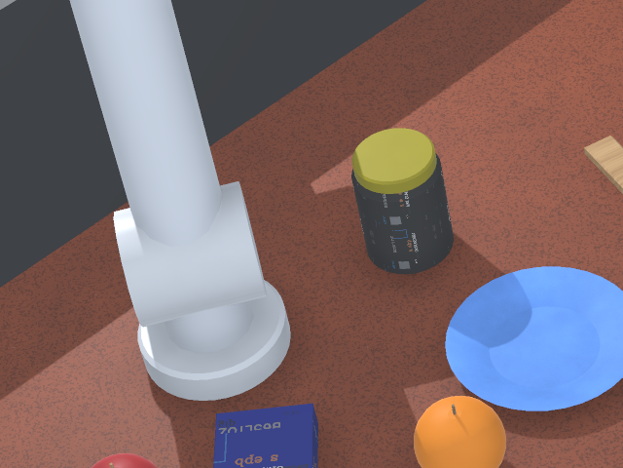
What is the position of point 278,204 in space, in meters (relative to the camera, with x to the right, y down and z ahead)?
(-0.031, -0.029, 1.982)

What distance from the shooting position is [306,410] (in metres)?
1.746

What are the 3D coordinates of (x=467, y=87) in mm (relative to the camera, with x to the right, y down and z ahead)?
(156, -146, 2059)

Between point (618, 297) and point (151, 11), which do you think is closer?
point (151, 11)

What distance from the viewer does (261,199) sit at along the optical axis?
1.991m

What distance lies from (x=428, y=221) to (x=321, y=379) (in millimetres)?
171

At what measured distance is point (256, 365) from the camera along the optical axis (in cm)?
179.7

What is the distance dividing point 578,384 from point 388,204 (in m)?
0.232

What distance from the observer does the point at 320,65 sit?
2190 millimetres

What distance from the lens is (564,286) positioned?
5.979 feet

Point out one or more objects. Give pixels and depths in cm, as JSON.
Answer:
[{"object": "plate", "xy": [538, 338], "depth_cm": 179.3}]

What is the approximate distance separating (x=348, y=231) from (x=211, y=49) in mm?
265

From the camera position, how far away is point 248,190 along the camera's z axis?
200.4 cm

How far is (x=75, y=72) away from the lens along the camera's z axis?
1.971m

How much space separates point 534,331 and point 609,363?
3.16 inches

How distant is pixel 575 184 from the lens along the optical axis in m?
1.931

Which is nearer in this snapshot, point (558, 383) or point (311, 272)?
point (558, 383)

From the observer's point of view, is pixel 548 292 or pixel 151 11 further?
pixel 548 292
